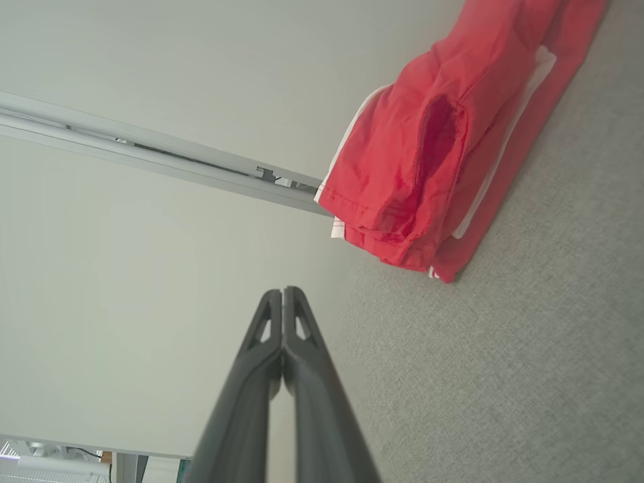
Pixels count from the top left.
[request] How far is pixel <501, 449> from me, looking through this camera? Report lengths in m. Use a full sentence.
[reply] Along the camera's viewing axis, pixel <501, 449> is 0.173 metres out.
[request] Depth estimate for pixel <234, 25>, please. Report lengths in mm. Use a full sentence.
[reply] The depth of pixel <234, 25> is 565 millimetres.
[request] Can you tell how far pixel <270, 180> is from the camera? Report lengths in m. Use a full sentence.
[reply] From where the picture was taken, pixel <270, 180> is about 0.687 metres away.
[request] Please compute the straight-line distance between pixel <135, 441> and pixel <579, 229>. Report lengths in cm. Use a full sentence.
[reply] The segment joining pixel <135, 441> and pixel <579, 229> has a length of 128.0 centimetres.
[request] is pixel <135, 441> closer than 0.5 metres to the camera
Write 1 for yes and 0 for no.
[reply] 0
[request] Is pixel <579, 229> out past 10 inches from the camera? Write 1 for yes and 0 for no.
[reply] 0
